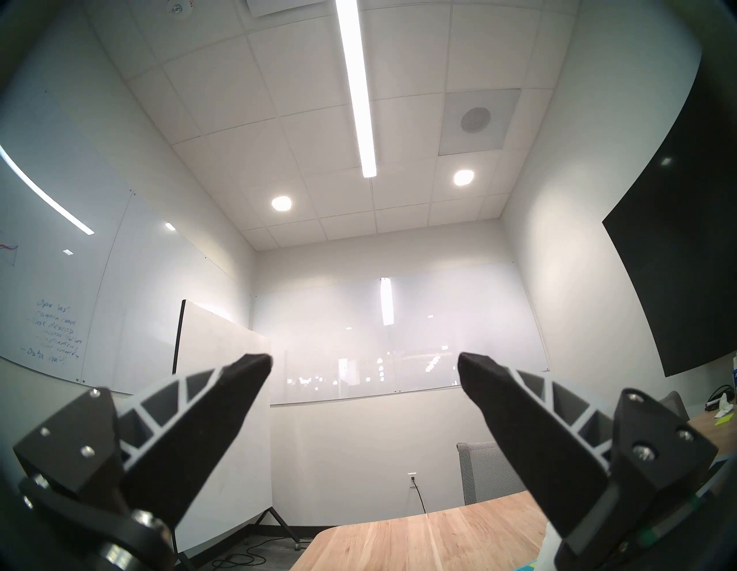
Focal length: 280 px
Which has the larger distance to the camera, the spot at pixel x=376, y=508 or the spot at pixel x=508, y=287?
A. the spot at pixel x=508, y=287
B. the spot at pixel x=376, y=508
A.

Would you say the spot at pixel x=272, y=250 sits under 5m away from the camera?
A. No
B. Yes
B.

Can you estimate how far the spot at pixel x=272, y=250 is from the spot at pixel x=539, y=247?
A. 4.63m
B. 1.91m
C. 2.97m
D. 1.23m
C.

How long would a straight line from the spot at pixel x=594, y=335 to the spot at pixel x=423, y=67 be?
A. 2.25m
B. 1.18m
C. 4.29m
D. 8.17m
A.

How far from the camera would you say the spot at pixel x=423, y=67 is?
A. 0.59m
B. 2.91m
C. 1.71m
D. 1.01m
C.

How much more remote from the camera is the spot at pixel x=560, y=230 than the spot at pixel x=594, y=335?
A. 1.06m
B. 0.29m
C. 0.55m
D. 0.15m
B.

Tell me the distance from the viewpoint to the spot at pixel x=539, y=247.
A. 3.90m
B. 2.53m
B.

